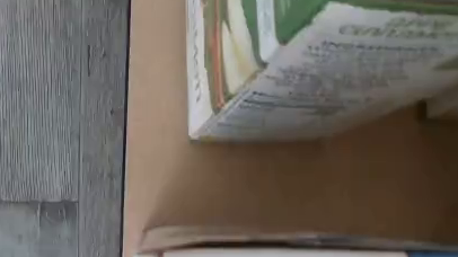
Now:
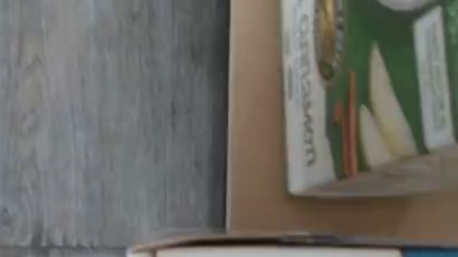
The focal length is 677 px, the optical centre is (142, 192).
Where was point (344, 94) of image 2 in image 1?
[213, 14]
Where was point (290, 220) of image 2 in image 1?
[192, 168]
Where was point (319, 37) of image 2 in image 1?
out of view
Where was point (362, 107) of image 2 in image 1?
[223, 25]
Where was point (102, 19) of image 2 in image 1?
out of view
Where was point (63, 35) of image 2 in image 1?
out of view
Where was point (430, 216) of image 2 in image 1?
[342, 165]
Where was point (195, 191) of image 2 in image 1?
[111, 142]
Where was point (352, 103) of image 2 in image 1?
[218, 22]
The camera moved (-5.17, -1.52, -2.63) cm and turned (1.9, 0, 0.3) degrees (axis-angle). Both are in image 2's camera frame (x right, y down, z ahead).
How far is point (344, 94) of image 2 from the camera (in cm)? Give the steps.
Same point in image 1: (213, 14)
Lens distortion: small
With the camera's turn undone = (213, 14) rotated by (-1.9, 0, -0.3) degrees = (212, 37)
Parallax in x = 212 - 344 = -132 px
Pixels from centre = 212 - 142 = 70 px
Depth = (focal length * move right - pixels from centre * move ahead) / parallax = (677 * (-5.17) - 70 * (-2.63)) / (-132) = (-3500.09 - (-184.1)) / (-132) = -3315.99 / (-132) = 25.1 cm
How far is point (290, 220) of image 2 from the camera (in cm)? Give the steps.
Same point in image 1: (192, 168)
Lens distortion: small
With the camera's turn undone = (192, 168) rotated by (-1.9, 0, -0.3) degrees = (192, 190)
Parallax in x = 192 - 290 = -98 px
Pixels from centre = 192 - 142 = 50 px
Depth = (focal length * move right - pixels from centre * move ahead) / parallax = (677 * (-5.17) - 50 * (-2.63)) / (-98) = (-3500.09 - (-131.5)) / (-98) = -3368.59 / (-98) = 34.4 cm
